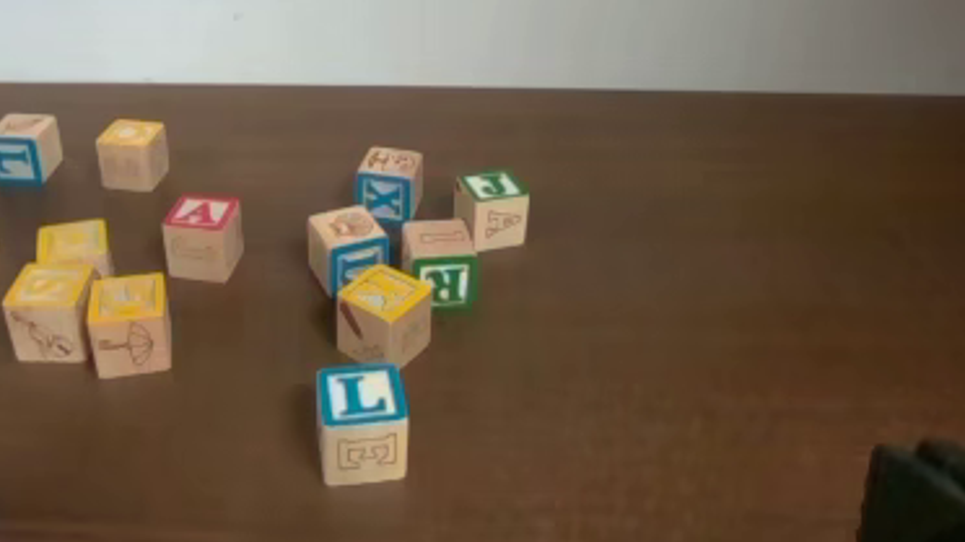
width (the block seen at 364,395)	3 cm.
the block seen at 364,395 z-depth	30 cm.
